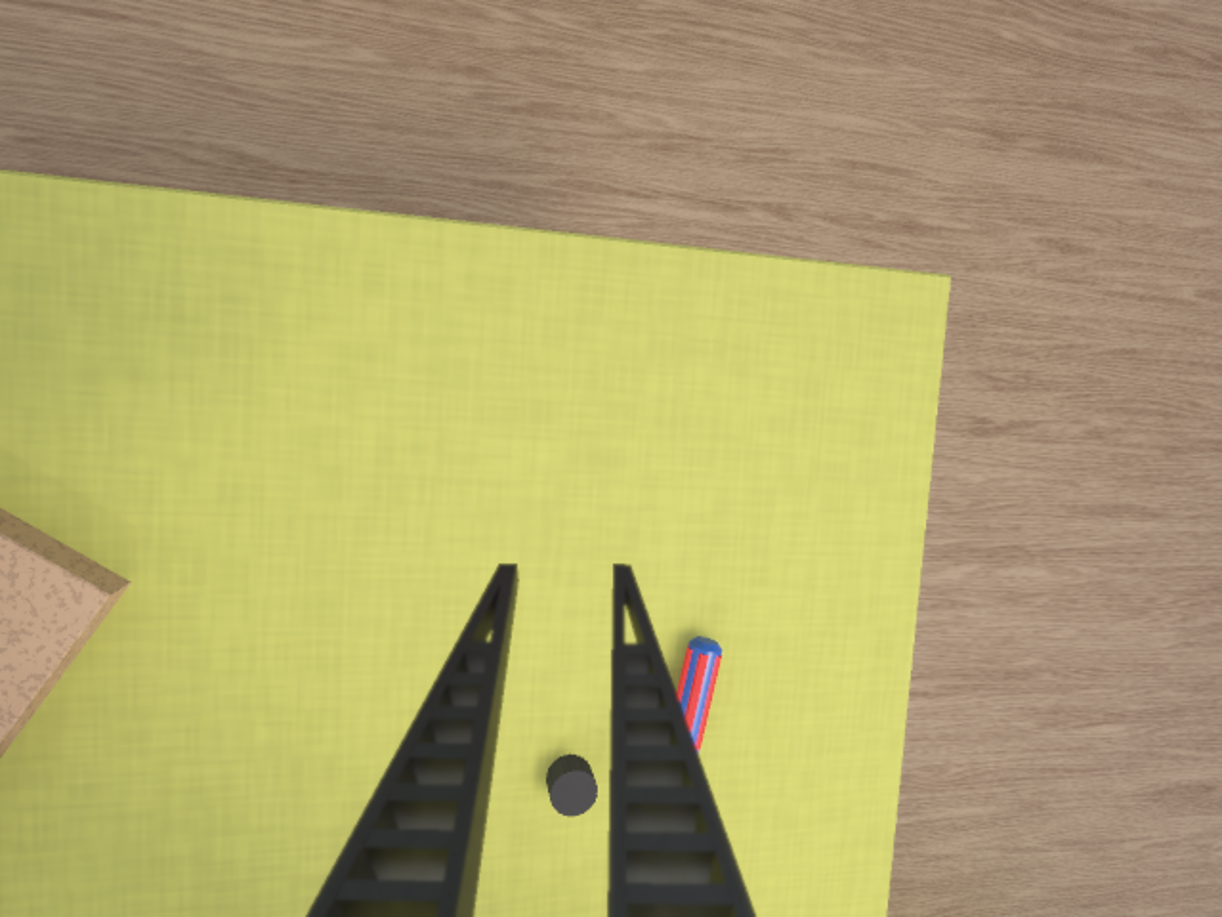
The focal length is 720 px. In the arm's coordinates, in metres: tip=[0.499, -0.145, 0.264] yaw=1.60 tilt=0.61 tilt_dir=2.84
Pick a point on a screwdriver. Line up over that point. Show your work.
Screwdriver: at (699, 682)
Where the gripper would land if lowered straight down: (496, 455)
Gap right in the picture ~ 0.103 m
Gap up in the picture ~ -0.118 m
Picture right, in the arm's axes = (cos(yaw), sin(yaw)) = (cos(1.60), sin(1.60)) = (-0.029, 1.000)
Picture up, in the arm's axes = (-sin(yaw), cos(yaw)) = (-1.000, -0.029)
Move = gap right * picture right + gap up * picture up = 0.103 * (-0.029, 1.000) + (-0.118) * (-1.000, -0.029) = (0.115, 0.106) m
Goal = tip + move = (0.499, -0.145) + (0.115, 0.106) = (0.614, -0.039) m
Distance to move = sqrt(0.115**2 + 0.106**2) = 0.156 m
Lined up before moving (within 0.02 m)? 0.156 >= 0.02, so no
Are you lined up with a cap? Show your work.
Cap: at (571, 786)
Where the gripper would land if lowered straight down: (496, 455)
Gap right in the picture ~ 0.036 m
Gap up in the picture ~ -0.168 m
Picture right, in the arm's axes = (cos(yaw), sin(yaw)) = (cos(1.60), sin(1.60)) = (-0.029, 1.000)
Picture up, in the arm's axes = (-sin(yaw), cos(yaw)) = (-1.000, -0.029)
Move = gap right * picture right + gap up * picture up = 0.036 * (-0.029, 1.000) + (-0.168) * (-1.000, -0.029) = (0.167, 0.041) m
Goal = tip + move = (0.499, -0.145) + (0.167, 0.041) = (0.666, -0.104) m
Distance to move = sqrt(0.167**2 + 0.041**2) = 0.172 m
Lined up (within 0.02 m)? 0.172 >= 0.02, so no
